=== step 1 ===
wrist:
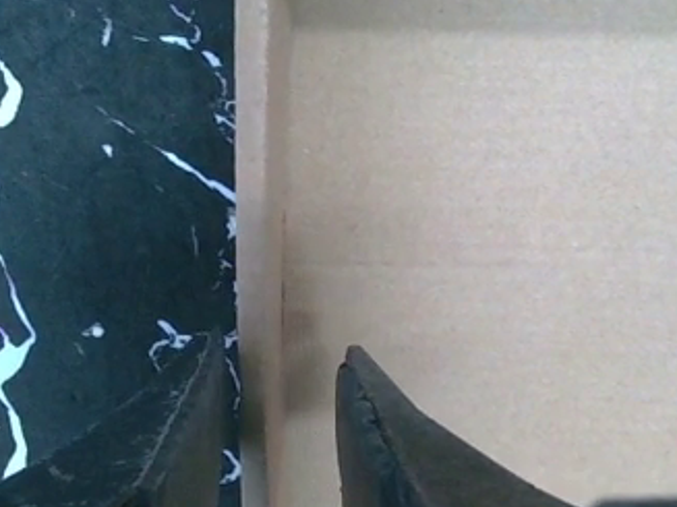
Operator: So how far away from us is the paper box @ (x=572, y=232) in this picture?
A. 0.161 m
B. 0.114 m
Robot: A
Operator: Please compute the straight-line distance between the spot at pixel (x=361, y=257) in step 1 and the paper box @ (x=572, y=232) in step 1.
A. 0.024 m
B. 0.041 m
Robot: B
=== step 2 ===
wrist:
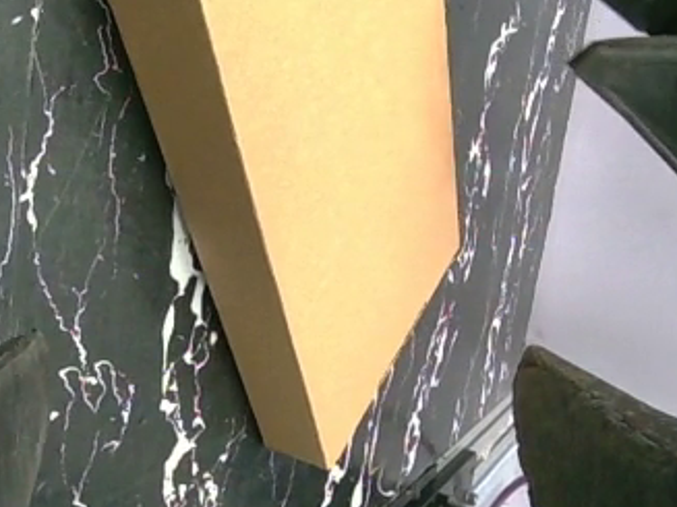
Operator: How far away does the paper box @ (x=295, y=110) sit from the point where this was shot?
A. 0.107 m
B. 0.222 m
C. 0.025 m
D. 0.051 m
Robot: B
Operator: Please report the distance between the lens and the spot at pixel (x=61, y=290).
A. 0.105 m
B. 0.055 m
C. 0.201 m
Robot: C
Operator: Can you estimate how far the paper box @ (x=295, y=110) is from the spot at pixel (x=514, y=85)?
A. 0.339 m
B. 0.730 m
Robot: A
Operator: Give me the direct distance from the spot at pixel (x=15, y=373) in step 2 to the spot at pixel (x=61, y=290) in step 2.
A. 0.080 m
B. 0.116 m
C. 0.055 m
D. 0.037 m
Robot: A
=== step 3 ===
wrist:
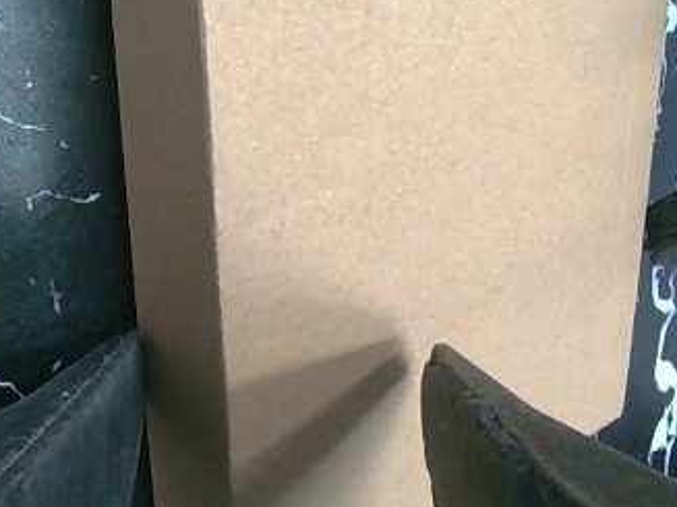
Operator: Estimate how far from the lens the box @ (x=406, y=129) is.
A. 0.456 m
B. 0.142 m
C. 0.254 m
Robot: B
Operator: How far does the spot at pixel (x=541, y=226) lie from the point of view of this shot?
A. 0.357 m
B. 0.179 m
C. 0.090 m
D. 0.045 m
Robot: B
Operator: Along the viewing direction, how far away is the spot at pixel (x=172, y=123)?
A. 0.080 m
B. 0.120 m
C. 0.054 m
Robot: B
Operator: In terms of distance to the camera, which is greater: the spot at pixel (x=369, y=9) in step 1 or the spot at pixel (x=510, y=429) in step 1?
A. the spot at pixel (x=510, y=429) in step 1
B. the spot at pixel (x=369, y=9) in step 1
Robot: A
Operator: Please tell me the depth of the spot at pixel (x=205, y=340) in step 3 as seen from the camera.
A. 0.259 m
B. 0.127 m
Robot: B
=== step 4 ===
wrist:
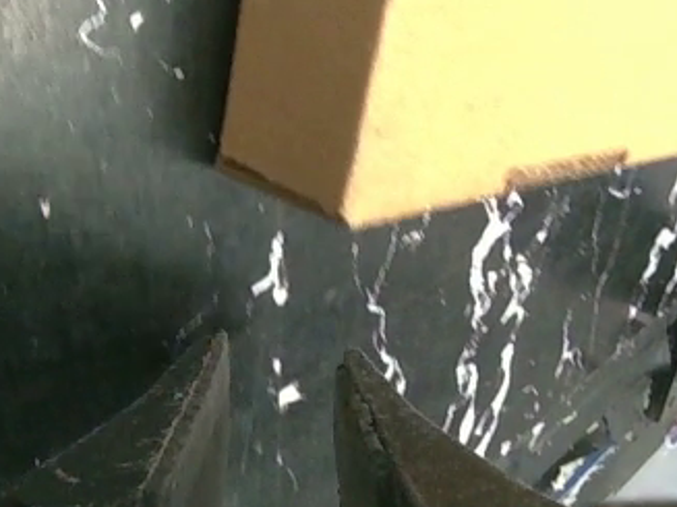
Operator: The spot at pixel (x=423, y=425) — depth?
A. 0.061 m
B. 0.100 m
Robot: B
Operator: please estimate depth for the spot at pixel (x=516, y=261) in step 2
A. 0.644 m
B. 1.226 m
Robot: A
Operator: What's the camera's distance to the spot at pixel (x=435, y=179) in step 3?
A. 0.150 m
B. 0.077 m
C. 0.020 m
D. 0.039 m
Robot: A
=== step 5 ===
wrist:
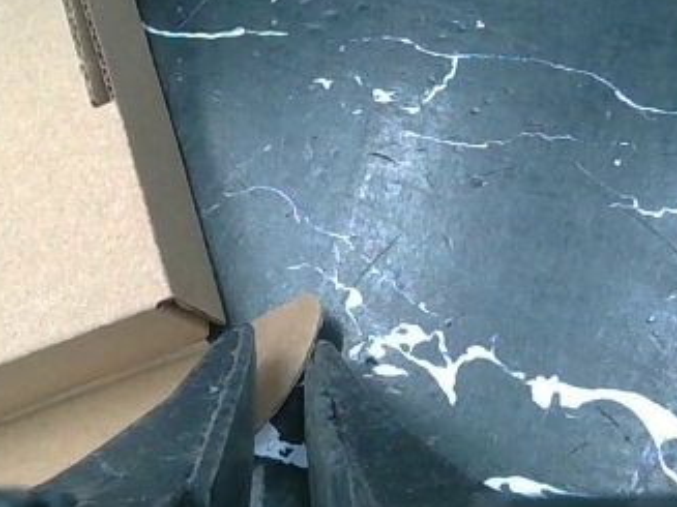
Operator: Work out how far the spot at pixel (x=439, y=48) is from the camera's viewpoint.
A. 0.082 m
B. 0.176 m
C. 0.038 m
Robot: B
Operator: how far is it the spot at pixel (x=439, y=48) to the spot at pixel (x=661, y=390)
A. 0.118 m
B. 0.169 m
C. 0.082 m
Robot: C
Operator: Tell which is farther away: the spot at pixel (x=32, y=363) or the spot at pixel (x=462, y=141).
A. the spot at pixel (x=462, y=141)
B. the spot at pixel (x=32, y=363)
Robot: A
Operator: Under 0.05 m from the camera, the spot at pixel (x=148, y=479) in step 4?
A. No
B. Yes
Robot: A
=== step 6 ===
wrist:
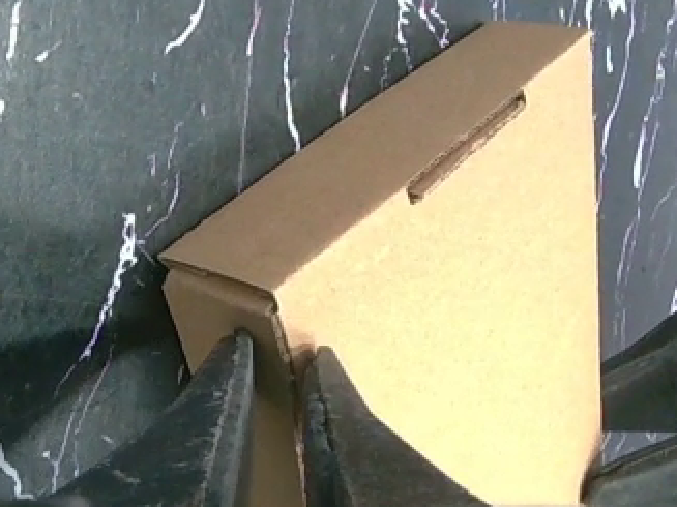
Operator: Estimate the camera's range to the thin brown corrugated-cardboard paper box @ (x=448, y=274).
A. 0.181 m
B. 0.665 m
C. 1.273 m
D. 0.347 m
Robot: A
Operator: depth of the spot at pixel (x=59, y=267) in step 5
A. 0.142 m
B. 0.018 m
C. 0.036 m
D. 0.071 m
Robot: A
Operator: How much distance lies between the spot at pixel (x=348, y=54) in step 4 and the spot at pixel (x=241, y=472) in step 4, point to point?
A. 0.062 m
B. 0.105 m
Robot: B
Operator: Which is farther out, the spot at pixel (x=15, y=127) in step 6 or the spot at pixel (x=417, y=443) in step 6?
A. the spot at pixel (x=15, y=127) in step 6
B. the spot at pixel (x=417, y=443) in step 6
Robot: B
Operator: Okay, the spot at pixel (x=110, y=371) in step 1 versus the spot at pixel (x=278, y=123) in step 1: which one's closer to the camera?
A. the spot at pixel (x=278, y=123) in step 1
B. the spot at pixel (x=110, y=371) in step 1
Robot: A
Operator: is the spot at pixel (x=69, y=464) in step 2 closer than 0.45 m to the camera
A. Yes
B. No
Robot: A
